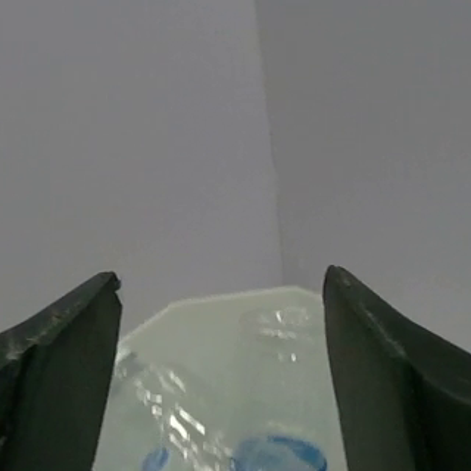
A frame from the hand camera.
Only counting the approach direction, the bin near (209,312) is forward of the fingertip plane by 0.131 meters.
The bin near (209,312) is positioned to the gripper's left.
